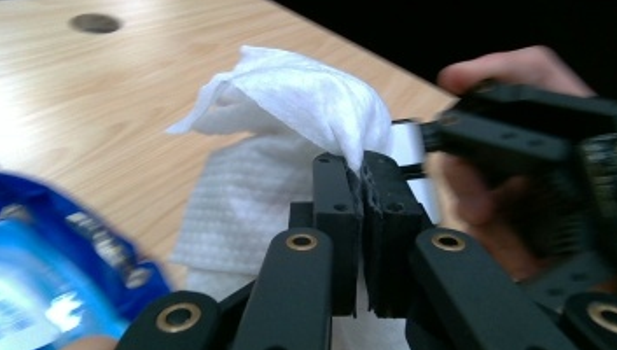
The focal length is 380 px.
[INFO] far object the blue packet seen at (13, 265) vs the white wet wipe seen at (292, 98): The blue packet.
[INFO] the point at (378, 177) distance from lens: 9.5 centimeters.
[INFO] the point at (109, 240) camera range: 20.0 centimeters.
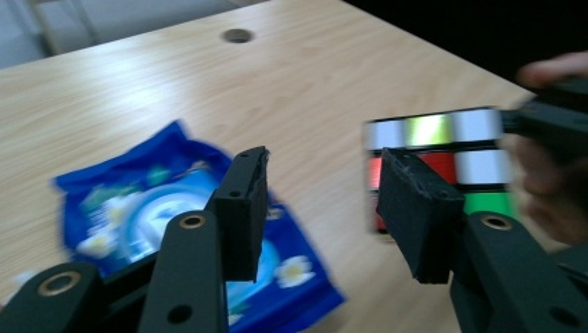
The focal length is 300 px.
[INFO] far object the cube seen at (443, 149) vs the blue snack packet seen at (137, 211): The blue snack packet.
[INFO] the point at (157, 237) distance from lens: 19.5 centimeters.
[INFO] the point at (100, 29) camera range: 139.8 centimeters.
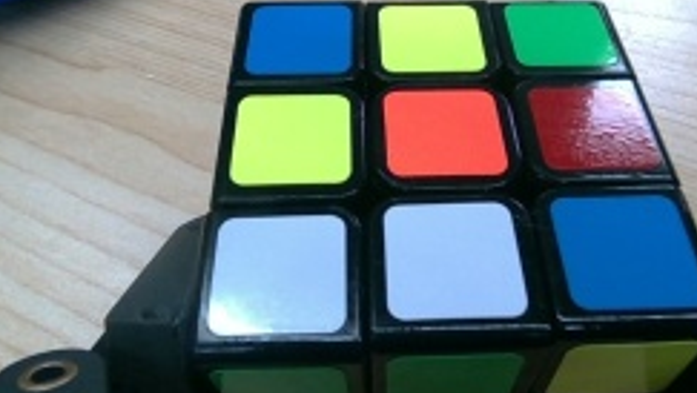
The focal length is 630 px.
[INFO] the cube seen at (443, 190) distance from lens: 7.0 centimeters.
[INFO] the point at (517, 374) camera range: 6.4 centimeters.
